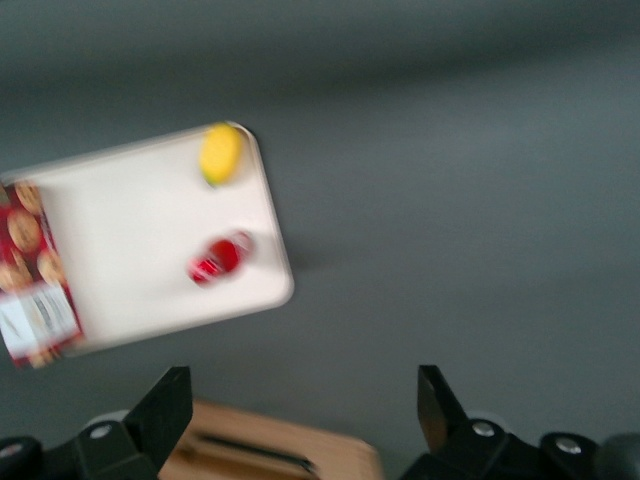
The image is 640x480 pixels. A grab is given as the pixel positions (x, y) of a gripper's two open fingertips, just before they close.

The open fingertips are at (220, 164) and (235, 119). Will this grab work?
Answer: No

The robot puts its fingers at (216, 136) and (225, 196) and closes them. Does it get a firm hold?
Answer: No

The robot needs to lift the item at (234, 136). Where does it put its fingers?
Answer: [[200, 149], [247, 164]]

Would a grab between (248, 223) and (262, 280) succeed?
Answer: No

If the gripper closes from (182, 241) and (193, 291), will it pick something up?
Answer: No

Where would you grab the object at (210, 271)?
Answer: [[213, 237], [225, 281]]

